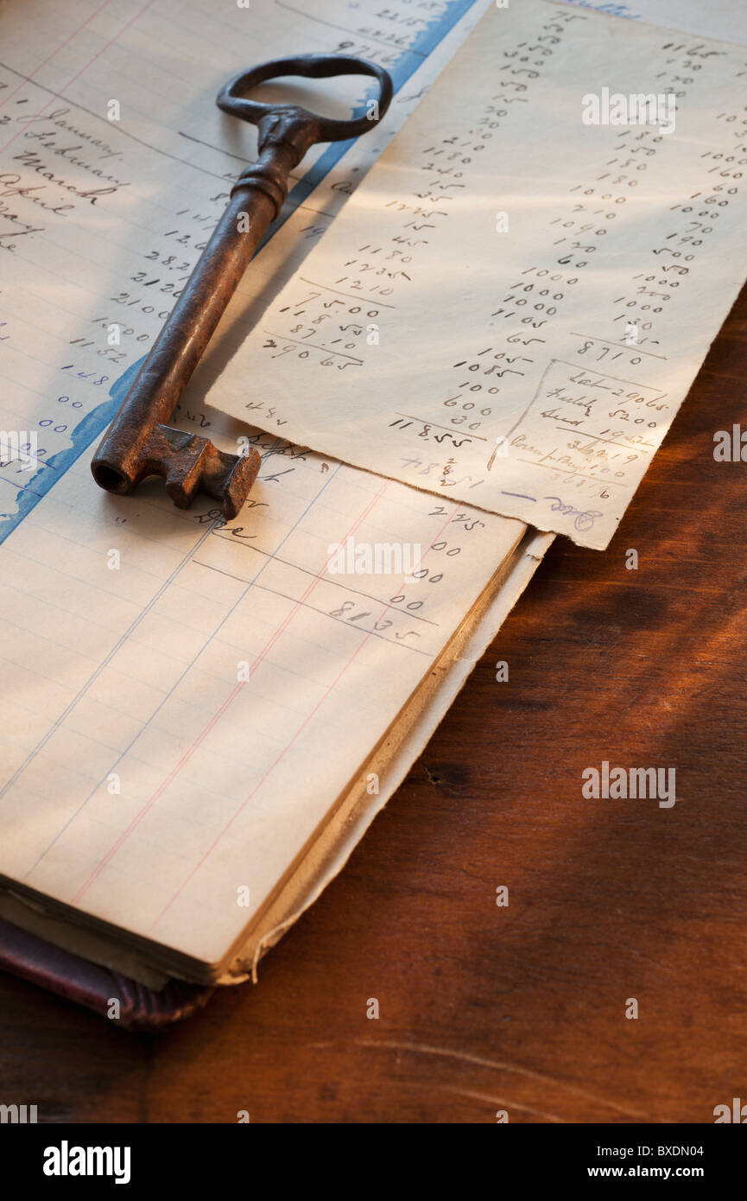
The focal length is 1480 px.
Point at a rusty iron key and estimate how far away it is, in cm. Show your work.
Location: (214, 292)
Edge pixels: (123, 493), (315, 54)
Size in pixels = √((315 − 123)² + (493 − 54)²) = 479 px
Real size ≈ 12.0 cm
Distance = focal length × real size / size in pixels = 1480 × 12.0 / 479 = 37.1 cm
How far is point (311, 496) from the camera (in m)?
0.358
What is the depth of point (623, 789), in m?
0.323
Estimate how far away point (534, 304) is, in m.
0.393
